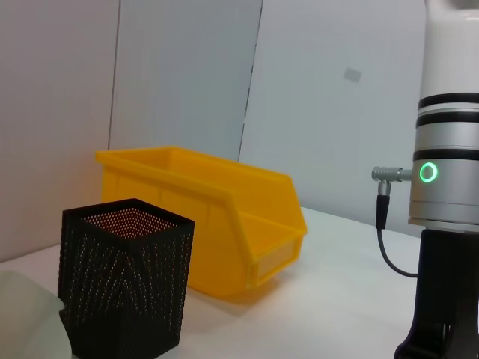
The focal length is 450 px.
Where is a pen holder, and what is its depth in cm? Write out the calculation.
Location: (123, 280)
Opposite edges: (58, 275), (187, 284)
Size in the image = √((187 - 58)² + (284 - 275)²) = 129 px
Actual size ≈ 9.8 cm
Distance = focal length · actual size / size in the image = 450 · 9.8 / 129 = 34.2 cm
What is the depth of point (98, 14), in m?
0.532
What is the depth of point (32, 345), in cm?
30.3
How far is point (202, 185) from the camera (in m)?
0.453
